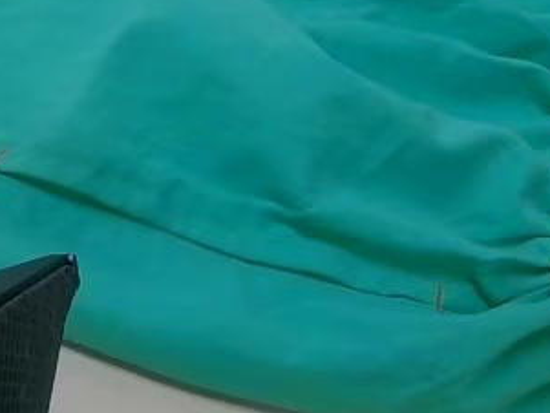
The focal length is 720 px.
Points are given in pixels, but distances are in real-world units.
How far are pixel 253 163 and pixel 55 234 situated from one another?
0.060 meters

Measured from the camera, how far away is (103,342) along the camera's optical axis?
6.67 inches

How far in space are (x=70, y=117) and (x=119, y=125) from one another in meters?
0.015

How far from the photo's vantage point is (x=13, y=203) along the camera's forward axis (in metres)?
0.195

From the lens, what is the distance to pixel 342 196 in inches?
8.39

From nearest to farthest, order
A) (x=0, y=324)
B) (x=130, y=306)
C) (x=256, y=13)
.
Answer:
1. (x=0, y=324)
2. (x=130, y=306)
3. (x=256, y=13)

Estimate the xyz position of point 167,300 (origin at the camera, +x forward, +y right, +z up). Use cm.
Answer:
(17.9, -2.7, -2.3)

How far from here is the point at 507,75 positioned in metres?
0.285

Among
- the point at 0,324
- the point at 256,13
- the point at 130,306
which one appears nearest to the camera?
the point at 0,324

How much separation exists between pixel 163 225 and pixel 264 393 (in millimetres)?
58

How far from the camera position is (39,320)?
8.7cm

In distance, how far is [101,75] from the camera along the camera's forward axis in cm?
22.3

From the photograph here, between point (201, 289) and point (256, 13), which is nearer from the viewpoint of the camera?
point (201, 289)

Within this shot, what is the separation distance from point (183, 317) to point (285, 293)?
0.028 metres

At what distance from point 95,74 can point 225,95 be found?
4.1 centimetres

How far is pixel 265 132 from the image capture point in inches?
8.54

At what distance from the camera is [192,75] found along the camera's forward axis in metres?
0.225

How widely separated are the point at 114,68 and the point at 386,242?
0.100 meters

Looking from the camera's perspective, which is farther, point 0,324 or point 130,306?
point 130,306

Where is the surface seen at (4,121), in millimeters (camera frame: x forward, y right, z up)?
(216, -82, 26)

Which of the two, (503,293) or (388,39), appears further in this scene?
(388,39)

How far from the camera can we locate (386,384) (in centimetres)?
16.9

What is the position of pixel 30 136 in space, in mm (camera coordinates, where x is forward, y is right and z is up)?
(211, -73, 21)
